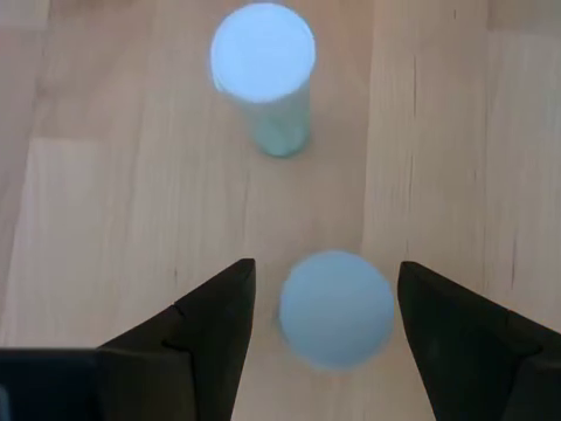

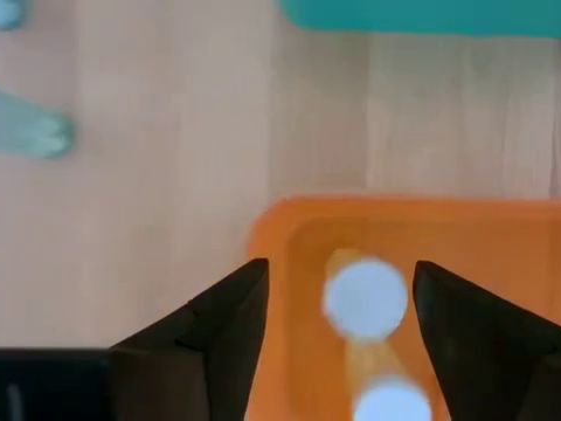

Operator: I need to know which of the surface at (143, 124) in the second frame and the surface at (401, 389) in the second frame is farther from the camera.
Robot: The surface at (143, 124) in the second frame.
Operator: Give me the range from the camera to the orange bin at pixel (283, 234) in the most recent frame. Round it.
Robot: 0.19 metres.
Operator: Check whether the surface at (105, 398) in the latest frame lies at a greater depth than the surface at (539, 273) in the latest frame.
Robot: Nope.
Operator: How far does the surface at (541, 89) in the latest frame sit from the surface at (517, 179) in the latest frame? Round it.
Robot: 0.05 metres.
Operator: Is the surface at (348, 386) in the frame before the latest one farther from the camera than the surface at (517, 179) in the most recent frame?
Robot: Nope.
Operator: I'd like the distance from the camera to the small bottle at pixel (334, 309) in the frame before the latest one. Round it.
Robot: 0.09 metres.
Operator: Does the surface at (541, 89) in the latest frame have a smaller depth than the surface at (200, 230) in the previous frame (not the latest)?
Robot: Nope.
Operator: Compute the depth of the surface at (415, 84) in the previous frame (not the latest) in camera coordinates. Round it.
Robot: 0.16 metres.
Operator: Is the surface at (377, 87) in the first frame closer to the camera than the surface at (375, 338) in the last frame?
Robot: Nope.
